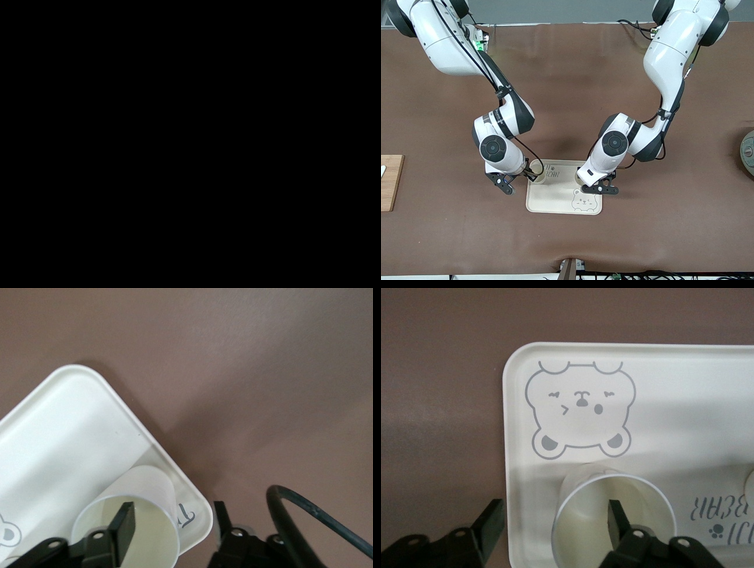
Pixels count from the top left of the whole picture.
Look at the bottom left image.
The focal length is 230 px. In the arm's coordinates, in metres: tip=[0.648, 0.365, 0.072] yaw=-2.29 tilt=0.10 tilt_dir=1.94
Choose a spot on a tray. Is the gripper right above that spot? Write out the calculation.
Tray: pixel (64, 434)
Going straight down, the gripper lands at: (172, 511)
Error right in the picture ≈ -0.114 m
Error up in the picture ≈ 0.041 m
Picture right, in the arm's axes = (cos(yaw), sin(yaw)) = (cos(-2.29), sin(-2.29)) = (-0.659, -0.752)
Picture up, in the arm's axes = (-sin(yaw), cos(yaw)) = (0.752, -0.659)
Move = error right × picture right + error up × picture up = -0.114 × (-0.659, -0.752) + 0.041 × (0.752, -0.659) = (0.106, 0.059) m
Target = tip + move = (0.648, 0.365) + (0.106, 0.059) = (0.754, 0.424) m
Distance to move = √(0.106² + 0.059²) = 0.121 m
Lined up (within 0.02 m)? 0.121 ≥ 0.02, so no
